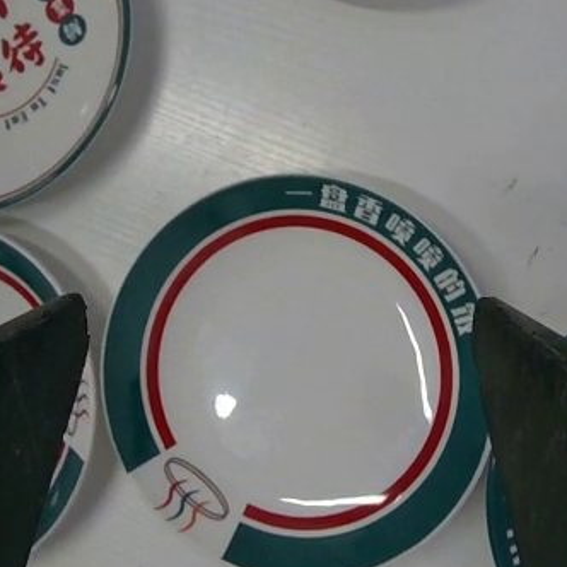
fingertips to the plate at 292,398 (centimetres)	20.4
